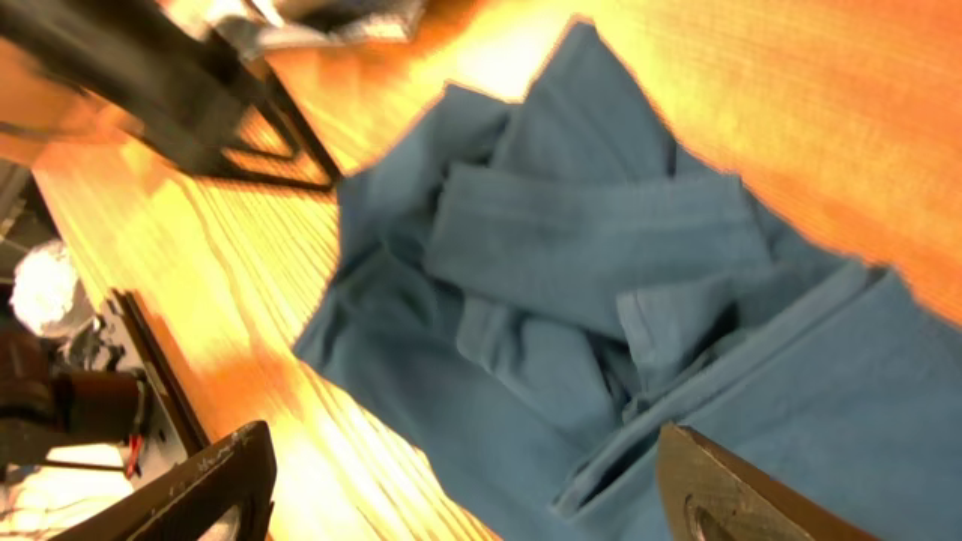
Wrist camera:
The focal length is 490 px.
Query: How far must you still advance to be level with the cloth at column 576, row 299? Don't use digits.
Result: Sixteen centimetres.
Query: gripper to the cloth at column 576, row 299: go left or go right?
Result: Right.
